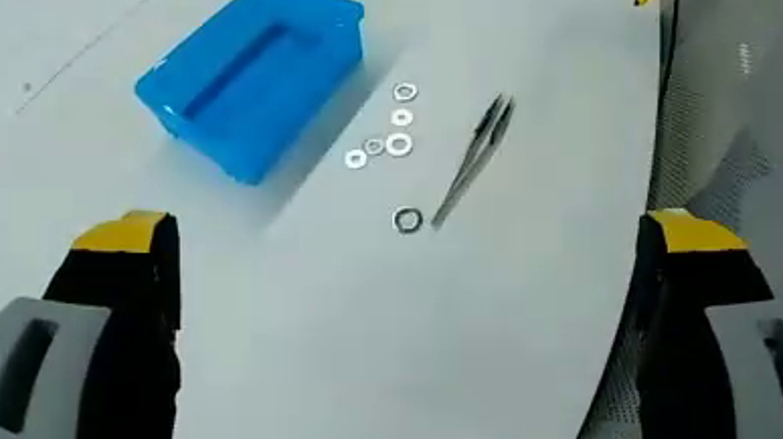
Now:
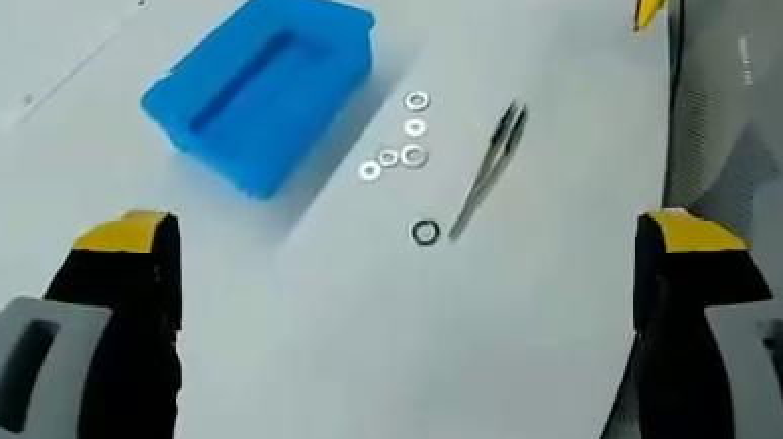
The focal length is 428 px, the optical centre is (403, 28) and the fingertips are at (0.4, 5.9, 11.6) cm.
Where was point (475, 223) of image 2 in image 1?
[457, 212]
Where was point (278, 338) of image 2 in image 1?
[263, 325]
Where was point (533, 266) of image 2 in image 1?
[516, 257]
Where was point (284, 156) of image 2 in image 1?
[273, 143]
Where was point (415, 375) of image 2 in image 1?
[397, 366]
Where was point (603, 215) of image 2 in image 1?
[589, 208]
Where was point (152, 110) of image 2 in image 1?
[146, 96]
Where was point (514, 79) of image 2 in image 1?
[505, 69]
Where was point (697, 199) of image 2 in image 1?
[690, 197]
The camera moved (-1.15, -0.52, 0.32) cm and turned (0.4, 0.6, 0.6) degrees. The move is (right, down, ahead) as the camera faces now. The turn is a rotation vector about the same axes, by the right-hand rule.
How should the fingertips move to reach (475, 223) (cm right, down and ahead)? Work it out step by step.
In image 1: (457, 212)
Lens distortion: too large to triangulate
Depth by eye ≈ 25.0 cm
Right of the camera ≈ 4.6 cm
Down from the camera ≈ 12.4 cm
Offset = (right, down, depth) - fingertips = (4.6, 12.4, 25.0) - (0.4, 5.9, 11.6) = (4.2, 6.5, 13.4) cm
If I closed now, would that point be between the fingertips? no
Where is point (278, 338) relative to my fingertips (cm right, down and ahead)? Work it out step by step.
In image 1: (263, 325)
Lens distortion: too large to triangulate
Depth by eye ≈ 19.3 cm
Right of the camera ≈ -7.3 cm
Down from the camera ≈ 18.1 cm
Offset = (right, down, depth) - fingertips = (-7.3, 18.1, 19.3) - (0.4, 5.9, 11.6) = (-7.7, 12.2, 7.7) cm
If I closed now, would that point be between the fingertips? no
